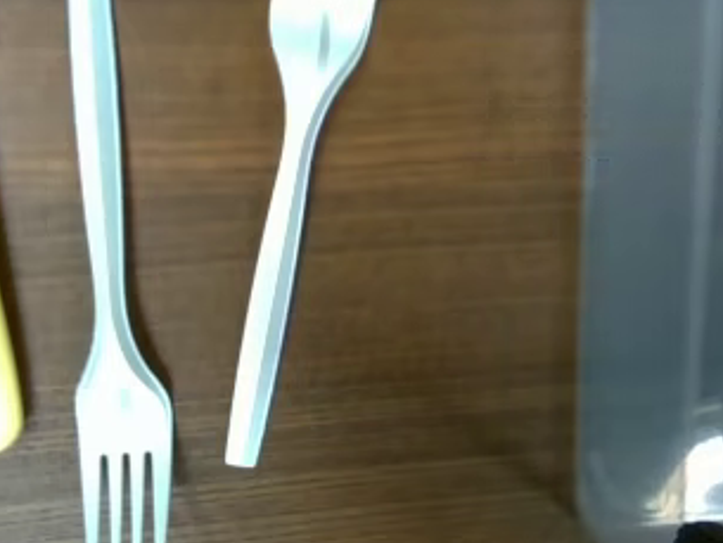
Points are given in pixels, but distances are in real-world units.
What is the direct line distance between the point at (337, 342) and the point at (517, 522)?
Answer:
Roughly 8.2 cm.
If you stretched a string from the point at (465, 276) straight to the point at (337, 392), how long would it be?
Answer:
Roughly 5.0 cm.
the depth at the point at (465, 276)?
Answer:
Roughly 22.4 cm.
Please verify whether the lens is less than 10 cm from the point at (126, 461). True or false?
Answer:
False.
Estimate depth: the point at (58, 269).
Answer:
Roughly 20.7 cm.
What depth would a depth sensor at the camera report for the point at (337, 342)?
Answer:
Roughly 22.2 cm.
